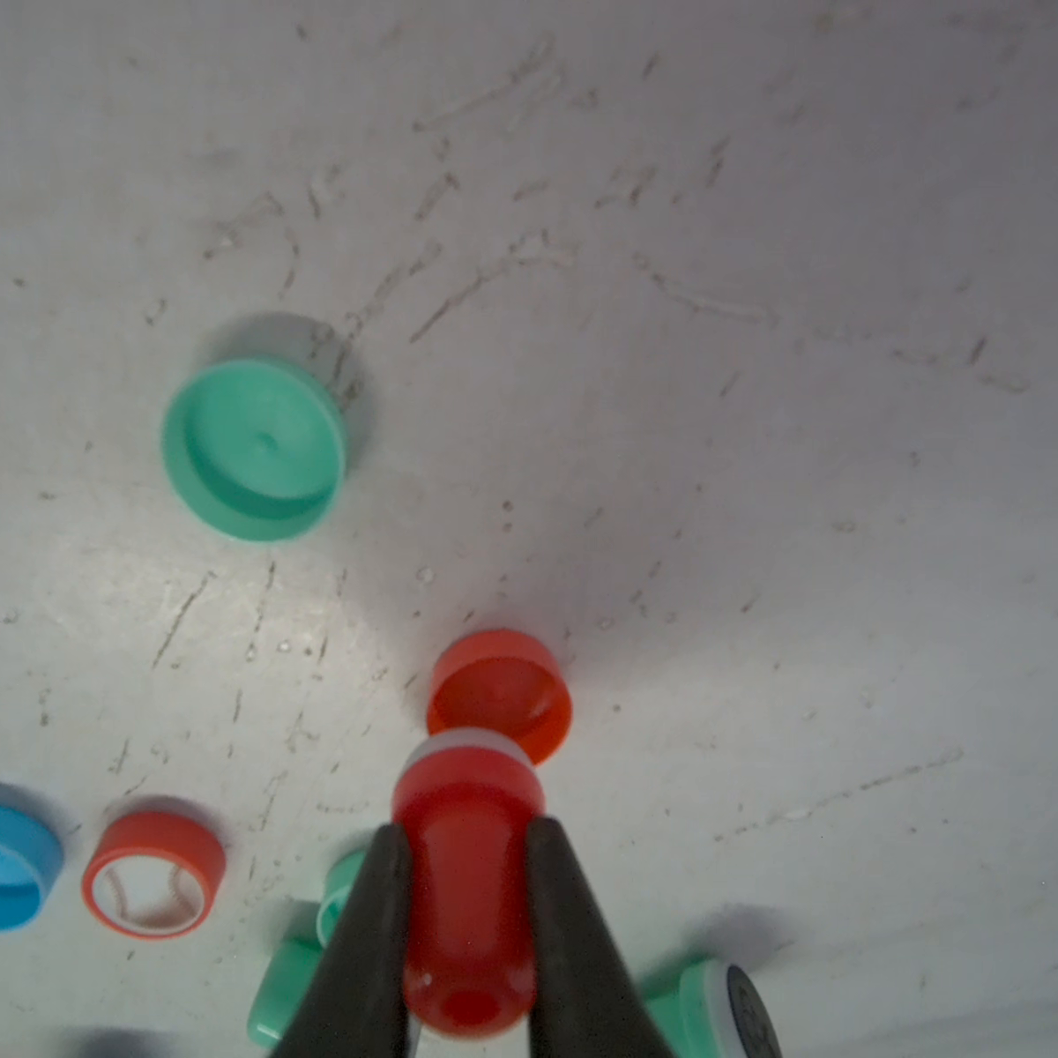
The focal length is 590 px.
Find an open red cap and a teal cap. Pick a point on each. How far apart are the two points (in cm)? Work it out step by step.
Open red cap: pixel (503, 696), depth ≈ 10.9 cm
Teal cap: pixel (255, 450), depth ≈ 9.3 cm
Gap across the image ≈ 5.7 cm
Depth gap = 10.9 - 9.3 = 1.6 cm
Total distance = √(gap across the image² + depth gap²) = √(5.7² + 1.6²) = 5.9 cm
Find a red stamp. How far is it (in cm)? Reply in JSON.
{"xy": [465, 905], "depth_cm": 8.1}
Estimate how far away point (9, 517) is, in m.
0.098
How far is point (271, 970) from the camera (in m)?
0.131
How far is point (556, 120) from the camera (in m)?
0.080
